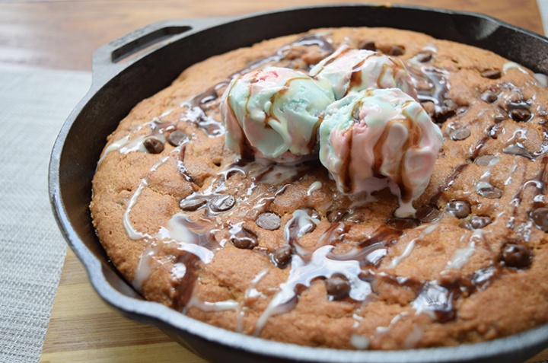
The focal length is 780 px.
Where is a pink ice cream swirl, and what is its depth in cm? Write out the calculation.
Position in the image: (380, 144)
Endpoints: (326, 111), (429, 175)
Apparent size = sqrt((429 - 326)^2 + (175 - 111)^2) = 121 px
Real size: about 4.9 cm
Depth = focal length * real size / apparent size = 780 * 4.9 / 121 = 31.6 cm
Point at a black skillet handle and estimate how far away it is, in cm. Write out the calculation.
Position in the image: (141, 45)
Endpoints: (92, 68), (224, 19)
Apparent size = sqrt((224 - 92)^2 + (68 - 19)^2) = 141 px
Real size: about 7.6 cm
Depth = focal length * real size / apparent size = 780 * 7.6 / 141 = 42.0 cm
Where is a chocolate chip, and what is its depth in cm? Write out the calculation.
Position in the image: (476, 222)
Endpoints: (459, 226), (490, 219)
Apparent size = sqrt((490 - 459)^2 + (226 - 219)^2) = 32 px
Real size: about 1.3 cm
Depth = focal length * real size / apparent size = 780 * 1.3 / 32 = 31.7 cm
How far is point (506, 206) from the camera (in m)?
0.317
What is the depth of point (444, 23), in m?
0.434
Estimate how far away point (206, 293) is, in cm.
30.6
